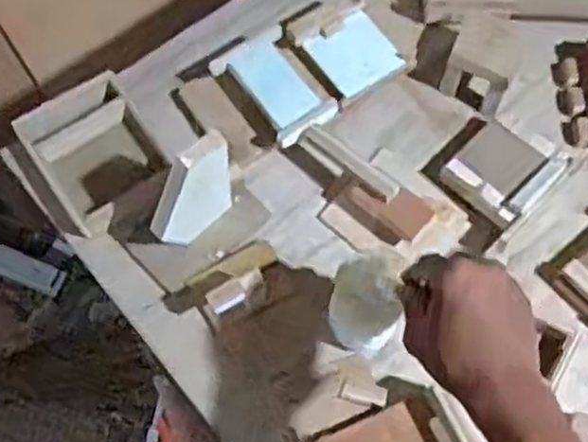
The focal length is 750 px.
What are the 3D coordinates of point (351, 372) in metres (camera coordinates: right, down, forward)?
(0.054, 0.141, 0.692)

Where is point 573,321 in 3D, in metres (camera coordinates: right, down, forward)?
(0.269, 0.096, 0.709)

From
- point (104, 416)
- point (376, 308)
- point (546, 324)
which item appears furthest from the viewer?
point (104, 416)

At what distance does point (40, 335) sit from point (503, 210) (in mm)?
1066

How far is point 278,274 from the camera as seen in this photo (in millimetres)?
747

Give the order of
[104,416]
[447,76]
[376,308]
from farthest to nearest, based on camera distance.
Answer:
[104,416] → [447,76] → [376,308]

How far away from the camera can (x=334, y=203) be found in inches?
30.25

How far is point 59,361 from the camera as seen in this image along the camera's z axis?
1474 mm

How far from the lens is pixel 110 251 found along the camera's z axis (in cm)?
74.1

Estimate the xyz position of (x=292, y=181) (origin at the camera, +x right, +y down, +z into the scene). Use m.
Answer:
(-0.002, -0.041, 0.777)

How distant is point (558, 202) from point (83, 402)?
101.5 cm

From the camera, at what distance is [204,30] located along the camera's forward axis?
85.6cm

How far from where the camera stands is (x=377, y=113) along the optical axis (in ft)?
2.740

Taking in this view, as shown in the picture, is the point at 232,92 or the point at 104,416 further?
the point at 104,416

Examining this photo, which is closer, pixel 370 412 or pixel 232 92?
pixel 370 412

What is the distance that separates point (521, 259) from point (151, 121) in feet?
1.343

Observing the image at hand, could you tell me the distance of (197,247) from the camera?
74.5 centimetres

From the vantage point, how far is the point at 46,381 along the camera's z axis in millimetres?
1464

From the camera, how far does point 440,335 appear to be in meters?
0.499

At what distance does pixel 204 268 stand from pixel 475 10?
0.398 metres

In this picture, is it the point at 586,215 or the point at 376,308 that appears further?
the point at 586,215

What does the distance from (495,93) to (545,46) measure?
11.6 cm

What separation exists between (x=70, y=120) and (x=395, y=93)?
1.152 ft
